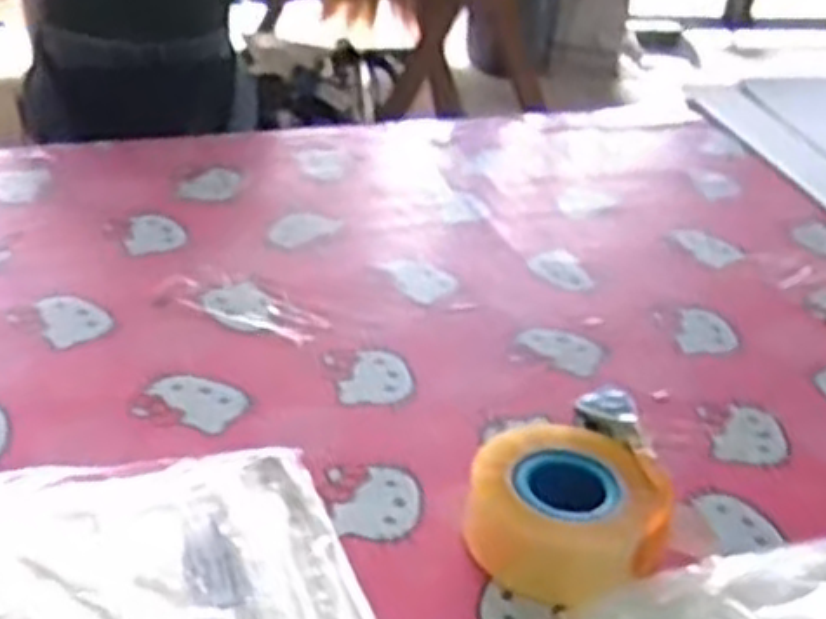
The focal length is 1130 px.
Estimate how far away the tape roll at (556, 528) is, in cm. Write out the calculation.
Endpoints: (464, 516), (673, 516)
True span ≈ 14.3 cm
Apparent span = 673 - 464 = 209 px
Distance = focal length * true span / apparent span = 1130 * 14.3 / 209 = 77.3 cm
